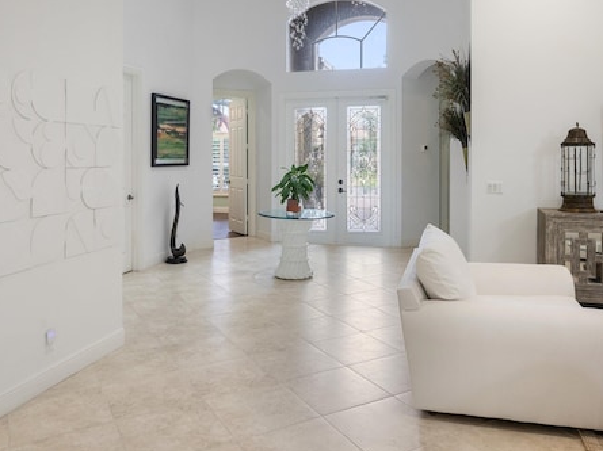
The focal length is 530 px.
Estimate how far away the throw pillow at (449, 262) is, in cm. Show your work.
Edge pixels: (430, 224), (450, 300)
True size ≈ 39.2 cm
Size in pixels = √((450 - 430)² + (300 - 224)²) = 79 px
Distance from the camera = focal length × true size / size in pixels = 530 × 39.2 / 79 = 263.0 cm
